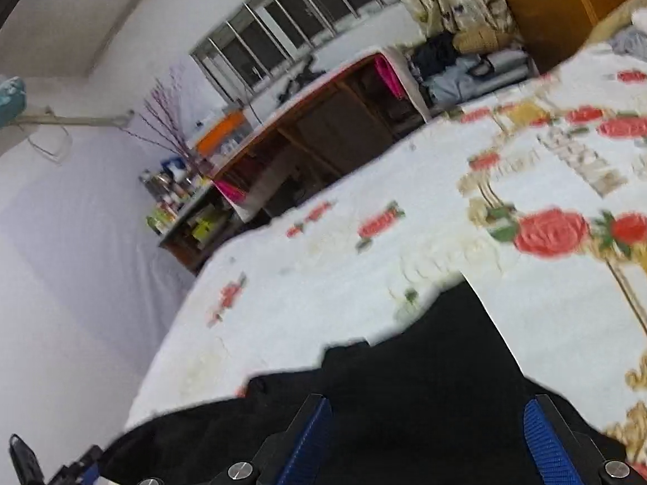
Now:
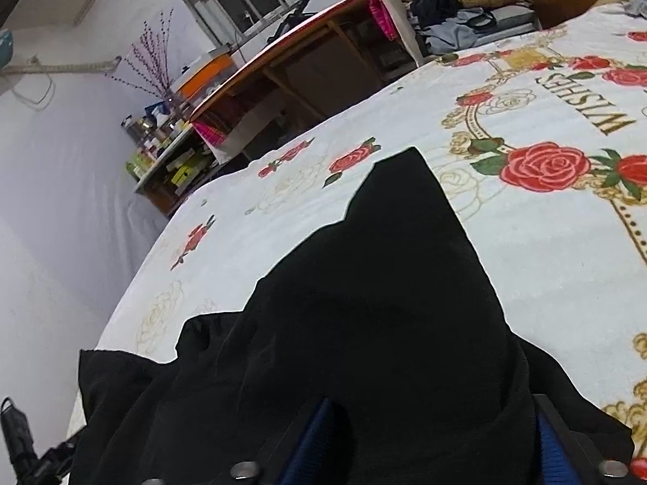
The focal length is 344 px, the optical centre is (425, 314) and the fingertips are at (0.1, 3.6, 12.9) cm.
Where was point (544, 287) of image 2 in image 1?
[556, 341]
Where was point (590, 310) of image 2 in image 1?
[592, 357]
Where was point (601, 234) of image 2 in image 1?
[599, 293]
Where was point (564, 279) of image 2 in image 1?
[571, 334]
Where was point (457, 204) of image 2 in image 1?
[481, 275]
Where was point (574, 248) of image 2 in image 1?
[578, 307]
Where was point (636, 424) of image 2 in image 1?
[630, 440]
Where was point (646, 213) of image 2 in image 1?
[636, 270]
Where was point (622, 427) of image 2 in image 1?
[618, 443]
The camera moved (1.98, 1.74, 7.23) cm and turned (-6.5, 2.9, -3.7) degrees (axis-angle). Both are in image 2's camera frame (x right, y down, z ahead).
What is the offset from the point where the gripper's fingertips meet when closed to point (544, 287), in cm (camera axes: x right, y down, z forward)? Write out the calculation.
Match in image 1: (556, 341)
Lens distortion: too large to triangulate
Depth ≈ 23.7 cm
Right of the camera ≈ 8.5 cm
Down from the camera ≈ -1.9 cm
From the fingertips = (right, down, depth) − fingertips = (8.5, -1.9, 23.7) − (0.1, 3.6, 12.9) = (8.4, -5.5, 10.8) cm
Is that point where the fingertips would close? no
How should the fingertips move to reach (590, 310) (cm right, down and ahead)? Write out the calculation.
Match in image 1: (592, 357)
Lens distortion: too large to triangulate
Depth ≈ 21.2 cm
Right of the camera ≈ 11.0 cm
Down from the camera ≈ -0.2 cm
From the fingertips = (right, down, depth) − fingertips = (11.0, -0.2, 21.2) − (0.1, 3.6, 12.9) = (10.9, -3.8, 8.3) cm
Is that point where the fingertips would close? no
